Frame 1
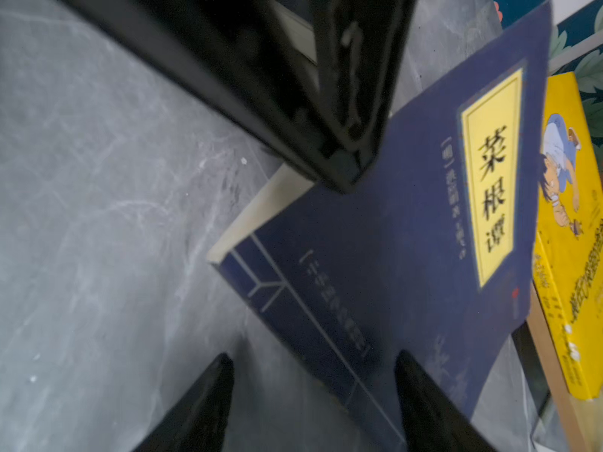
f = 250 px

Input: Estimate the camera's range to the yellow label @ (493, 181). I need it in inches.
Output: 4.7
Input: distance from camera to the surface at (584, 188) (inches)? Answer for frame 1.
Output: 8.3
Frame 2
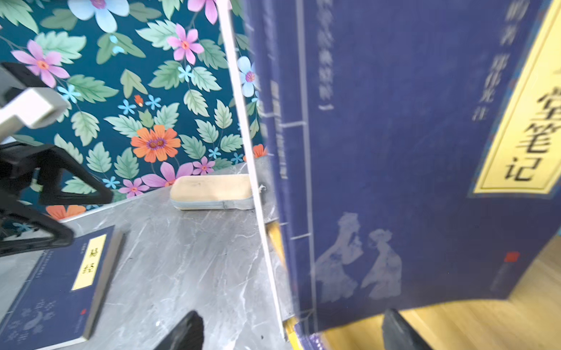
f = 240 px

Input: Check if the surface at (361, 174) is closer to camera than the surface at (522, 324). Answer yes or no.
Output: Yes
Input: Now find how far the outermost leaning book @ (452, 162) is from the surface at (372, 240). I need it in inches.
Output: 1.9
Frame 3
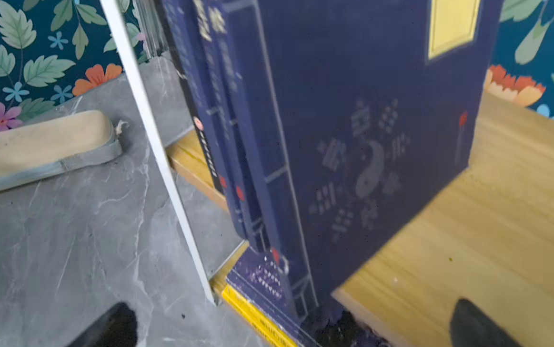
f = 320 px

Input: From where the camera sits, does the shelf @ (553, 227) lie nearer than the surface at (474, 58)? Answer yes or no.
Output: No
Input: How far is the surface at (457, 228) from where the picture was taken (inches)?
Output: 6.7
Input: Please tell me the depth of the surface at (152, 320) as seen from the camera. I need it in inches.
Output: 13.5
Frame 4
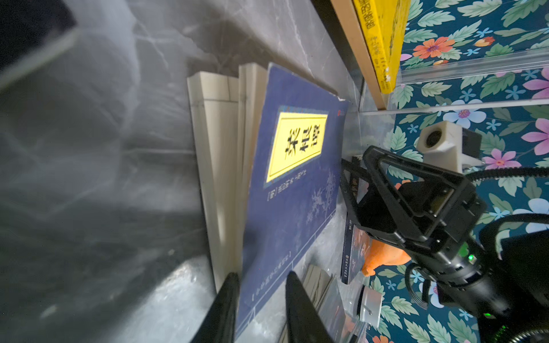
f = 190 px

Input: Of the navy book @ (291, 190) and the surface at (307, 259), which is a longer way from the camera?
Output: surface at (307, 259)
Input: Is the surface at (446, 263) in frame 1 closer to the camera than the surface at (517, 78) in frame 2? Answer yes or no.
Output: No
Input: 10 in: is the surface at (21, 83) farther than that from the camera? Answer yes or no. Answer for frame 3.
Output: Yes
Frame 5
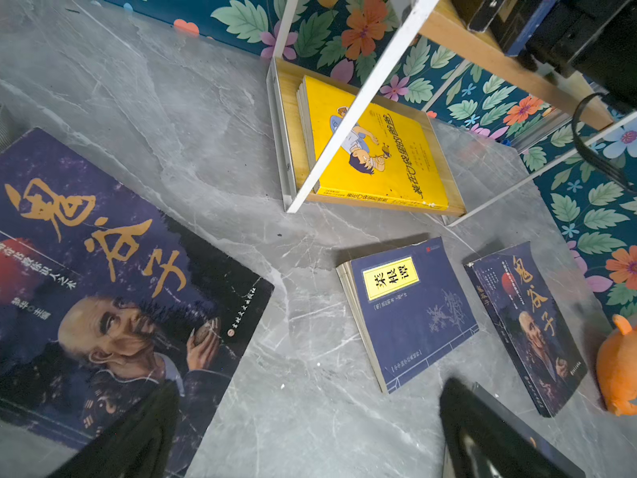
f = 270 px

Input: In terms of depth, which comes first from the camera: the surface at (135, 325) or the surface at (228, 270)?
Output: surface at (135, 325)
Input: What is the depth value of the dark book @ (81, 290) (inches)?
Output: 7.1
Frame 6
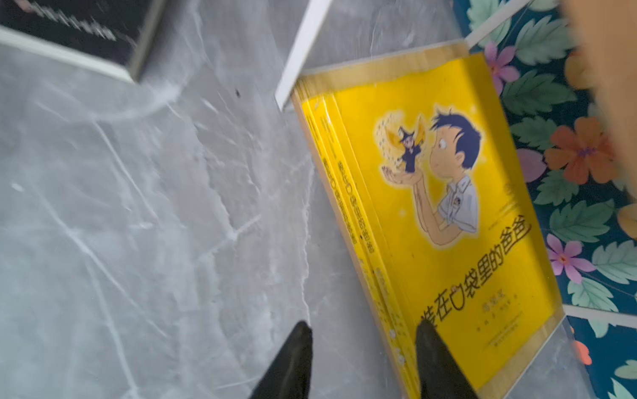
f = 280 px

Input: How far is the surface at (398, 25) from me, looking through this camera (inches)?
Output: 11.2
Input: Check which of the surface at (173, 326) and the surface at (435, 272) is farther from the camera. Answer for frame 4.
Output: surface at (435, 272)
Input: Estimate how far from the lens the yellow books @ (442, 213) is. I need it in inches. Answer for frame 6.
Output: 7.9
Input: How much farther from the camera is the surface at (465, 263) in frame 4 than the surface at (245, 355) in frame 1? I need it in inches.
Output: 2.5
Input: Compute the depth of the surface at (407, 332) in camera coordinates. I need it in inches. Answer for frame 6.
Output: 7.3
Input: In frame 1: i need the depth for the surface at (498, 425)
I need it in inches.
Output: 7.5
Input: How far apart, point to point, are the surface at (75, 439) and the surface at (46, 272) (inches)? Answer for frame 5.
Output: 4.0
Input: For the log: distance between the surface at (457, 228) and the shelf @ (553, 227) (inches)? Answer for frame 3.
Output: 2.1
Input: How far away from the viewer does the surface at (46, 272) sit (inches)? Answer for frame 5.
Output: 6.8
